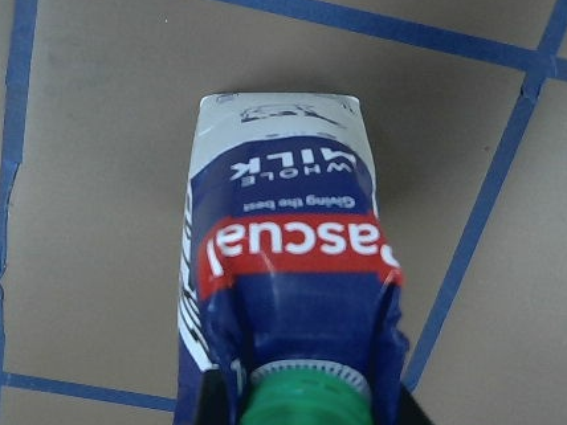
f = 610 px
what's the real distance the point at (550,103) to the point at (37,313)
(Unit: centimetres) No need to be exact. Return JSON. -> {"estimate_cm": 29}
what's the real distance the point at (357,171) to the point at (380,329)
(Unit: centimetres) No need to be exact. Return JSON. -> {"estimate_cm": 5}
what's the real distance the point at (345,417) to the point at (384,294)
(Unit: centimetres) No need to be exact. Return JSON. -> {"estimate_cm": 3}
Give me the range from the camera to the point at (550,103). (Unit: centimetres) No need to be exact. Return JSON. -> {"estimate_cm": 30}
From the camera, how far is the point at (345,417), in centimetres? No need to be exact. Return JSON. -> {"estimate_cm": 13}
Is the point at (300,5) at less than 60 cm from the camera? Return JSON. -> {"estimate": true}
